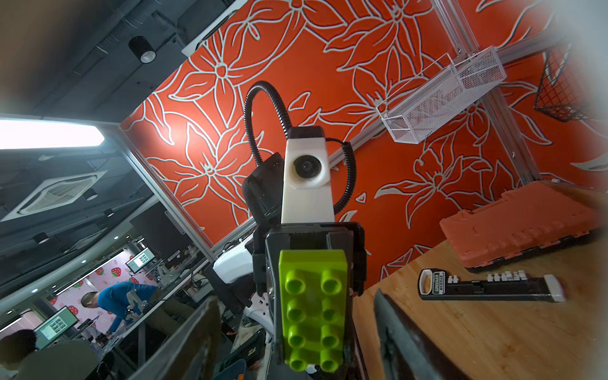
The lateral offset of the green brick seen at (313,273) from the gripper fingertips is 0.6 cm to the right.
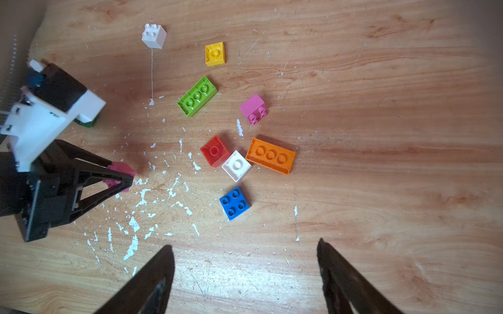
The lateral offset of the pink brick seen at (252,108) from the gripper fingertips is 0.6 cm to the right.
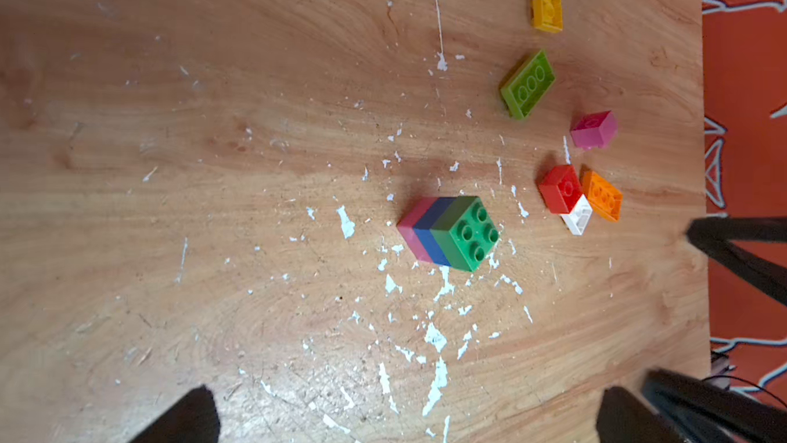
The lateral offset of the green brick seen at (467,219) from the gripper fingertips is 3.7 cm to the right.
